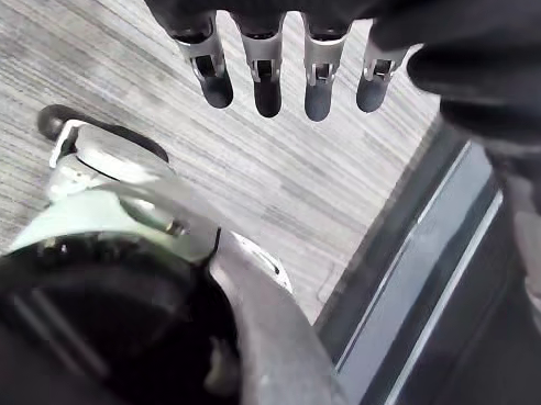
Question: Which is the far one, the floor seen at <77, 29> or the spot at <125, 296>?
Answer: Of the floor seen at <77, 29> and the spot at <125, 296>, the one with the larger depth is the floor seen at <77, 29>.

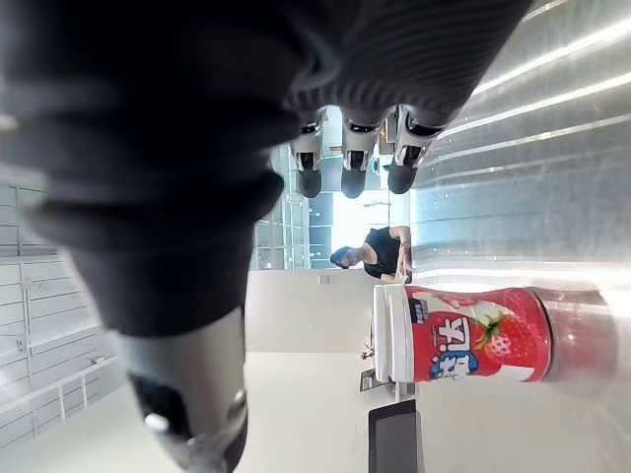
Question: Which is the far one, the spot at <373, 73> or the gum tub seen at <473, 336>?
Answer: Of the spot at <373, 73> and the gum tub seen at <473, 336>, the one with the larger depth is the gum tub seen at <473, 336>.

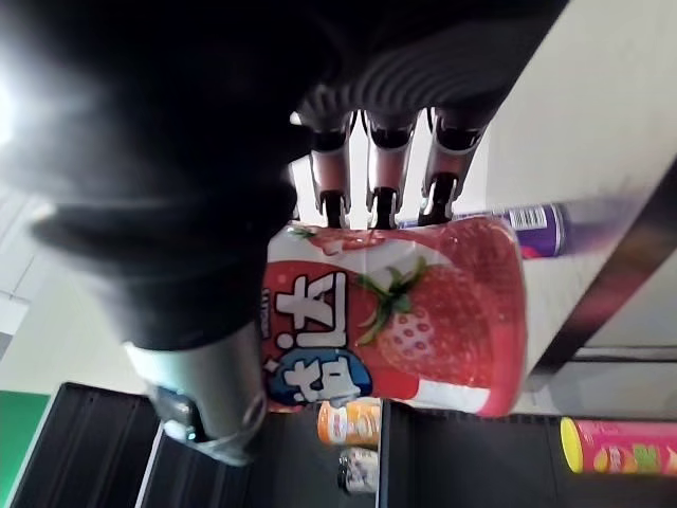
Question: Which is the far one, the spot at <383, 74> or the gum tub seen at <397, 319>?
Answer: Of the spot at <383, 74> and the gum tub seen at <397, 319>, the one with the larger depth is the gum tub seen at <397, 319>.

